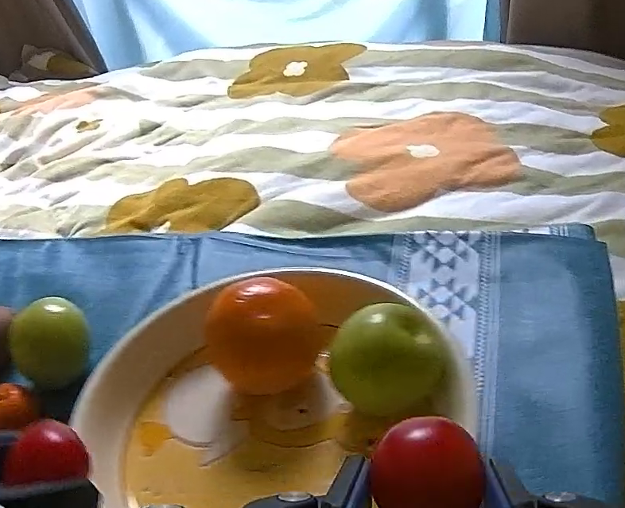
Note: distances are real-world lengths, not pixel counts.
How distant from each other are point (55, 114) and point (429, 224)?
3.072ft

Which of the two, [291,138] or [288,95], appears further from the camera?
[288,95]

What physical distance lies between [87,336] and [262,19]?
1.481 m

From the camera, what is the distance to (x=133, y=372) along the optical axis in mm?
323

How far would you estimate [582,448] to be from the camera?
0.821 feet

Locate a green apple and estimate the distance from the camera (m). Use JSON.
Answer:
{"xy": [389, 359], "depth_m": 0.266}

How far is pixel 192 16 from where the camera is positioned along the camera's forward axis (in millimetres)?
1672

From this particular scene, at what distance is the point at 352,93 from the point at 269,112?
0.528 feet

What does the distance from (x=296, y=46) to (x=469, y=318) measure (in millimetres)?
1125

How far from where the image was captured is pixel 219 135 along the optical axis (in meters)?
1.079

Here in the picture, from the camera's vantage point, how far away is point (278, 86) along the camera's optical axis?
1210 millimetres

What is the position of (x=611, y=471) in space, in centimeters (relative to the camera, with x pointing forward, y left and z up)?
(23.5, -13.6, -9.9)

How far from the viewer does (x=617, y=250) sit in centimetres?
64.9

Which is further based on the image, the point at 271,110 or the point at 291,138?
the point at 271,110

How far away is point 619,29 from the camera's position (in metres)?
1.261

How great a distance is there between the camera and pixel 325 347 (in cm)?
33.5

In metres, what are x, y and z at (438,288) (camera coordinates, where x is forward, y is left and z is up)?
(0.371, -0.080, -0.022)

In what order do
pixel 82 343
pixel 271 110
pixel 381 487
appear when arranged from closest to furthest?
pixel 381 487 → pixel 82 343 → pixel 271 110
